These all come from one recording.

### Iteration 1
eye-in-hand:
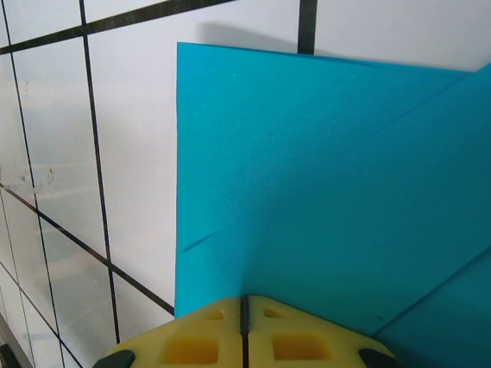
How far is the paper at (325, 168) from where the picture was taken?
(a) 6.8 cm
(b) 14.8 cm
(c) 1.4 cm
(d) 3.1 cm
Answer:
a
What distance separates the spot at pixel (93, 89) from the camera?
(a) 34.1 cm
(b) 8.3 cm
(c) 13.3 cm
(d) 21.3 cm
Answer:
c

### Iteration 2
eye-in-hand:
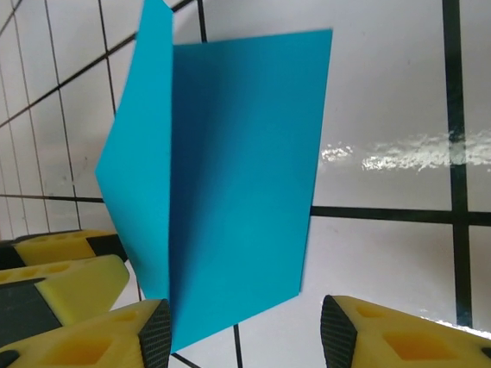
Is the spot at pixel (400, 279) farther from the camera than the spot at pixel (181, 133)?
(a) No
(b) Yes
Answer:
a
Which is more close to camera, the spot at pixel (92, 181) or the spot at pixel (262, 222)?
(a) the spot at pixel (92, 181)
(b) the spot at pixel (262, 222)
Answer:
b

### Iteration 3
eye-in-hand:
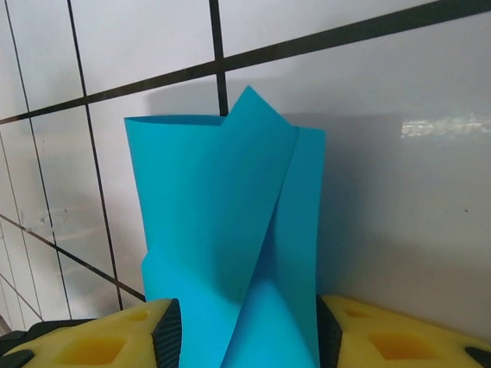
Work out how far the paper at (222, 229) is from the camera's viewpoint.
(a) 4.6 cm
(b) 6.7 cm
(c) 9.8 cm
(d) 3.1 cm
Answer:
c
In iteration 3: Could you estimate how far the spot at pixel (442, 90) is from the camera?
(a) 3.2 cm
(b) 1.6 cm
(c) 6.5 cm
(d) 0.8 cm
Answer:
c

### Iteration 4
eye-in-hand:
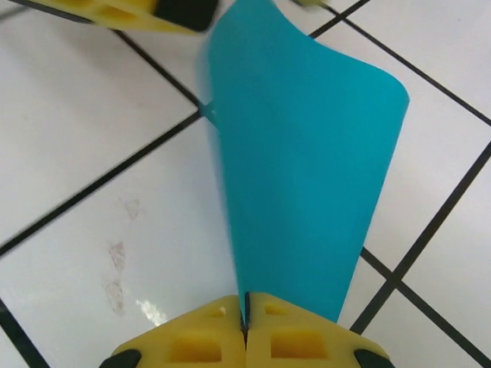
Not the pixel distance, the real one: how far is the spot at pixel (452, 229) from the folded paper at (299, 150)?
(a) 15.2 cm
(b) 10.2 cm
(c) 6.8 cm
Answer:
c
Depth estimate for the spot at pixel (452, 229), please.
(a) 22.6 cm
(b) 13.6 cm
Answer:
b
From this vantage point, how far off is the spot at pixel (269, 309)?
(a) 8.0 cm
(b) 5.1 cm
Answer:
a

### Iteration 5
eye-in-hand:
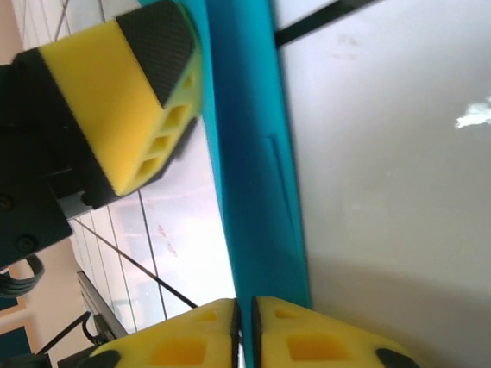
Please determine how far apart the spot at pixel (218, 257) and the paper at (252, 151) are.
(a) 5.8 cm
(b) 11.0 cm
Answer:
a

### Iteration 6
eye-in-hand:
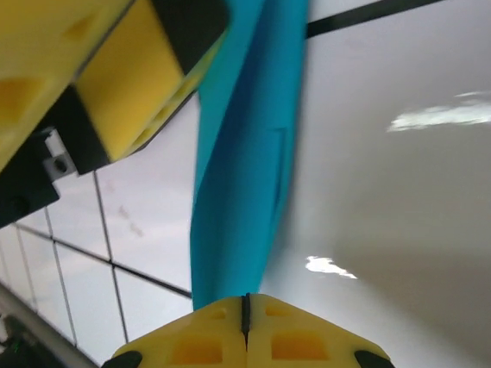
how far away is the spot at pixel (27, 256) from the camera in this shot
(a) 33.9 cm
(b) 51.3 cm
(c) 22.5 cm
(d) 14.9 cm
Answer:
a
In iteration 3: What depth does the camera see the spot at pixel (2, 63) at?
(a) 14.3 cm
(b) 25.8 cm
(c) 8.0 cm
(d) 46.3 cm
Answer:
b
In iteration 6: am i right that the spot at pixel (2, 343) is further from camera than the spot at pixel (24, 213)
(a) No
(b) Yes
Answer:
b
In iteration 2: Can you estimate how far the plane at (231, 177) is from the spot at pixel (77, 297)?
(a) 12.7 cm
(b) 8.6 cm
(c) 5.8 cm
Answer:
b
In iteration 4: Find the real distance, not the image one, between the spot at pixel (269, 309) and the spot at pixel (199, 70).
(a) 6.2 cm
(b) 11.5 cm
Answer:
b
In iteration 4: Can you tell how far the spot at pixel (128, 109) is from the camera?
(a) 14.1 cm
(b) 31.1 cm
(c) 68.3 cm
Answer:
a
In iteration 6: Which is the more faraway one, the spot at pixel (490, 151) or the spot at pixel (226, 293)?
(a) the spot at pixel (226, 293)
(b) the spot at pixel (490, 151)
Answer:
a
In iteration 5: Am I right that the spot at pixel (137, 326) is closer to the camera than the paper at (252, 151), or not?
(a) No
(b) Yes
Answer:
a
